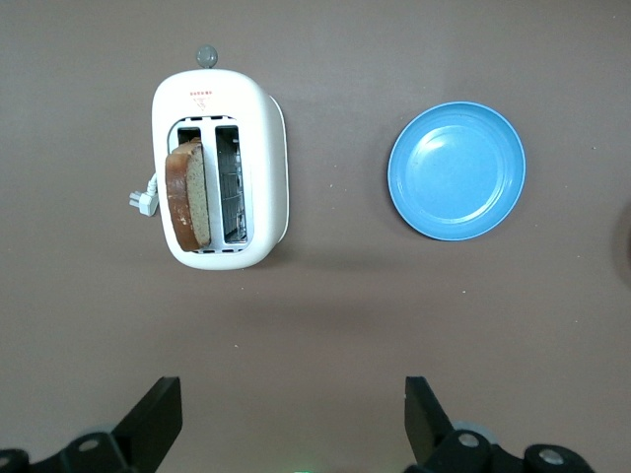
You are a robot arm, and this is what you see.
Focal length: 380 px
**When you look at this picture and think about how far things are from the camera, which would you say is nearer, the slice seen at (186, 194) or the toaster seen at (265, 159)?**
slice

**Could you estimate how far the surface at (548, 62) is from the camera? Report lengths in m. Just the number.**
0.540

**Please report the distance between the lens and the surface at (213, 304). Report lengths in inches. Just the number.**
24.4

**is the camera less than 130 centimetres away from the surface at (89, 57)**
Yes.

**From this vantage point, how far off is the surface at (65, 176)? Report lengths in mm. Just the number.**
584

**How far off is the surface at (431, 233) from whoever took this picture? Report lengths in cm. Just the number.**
57.3

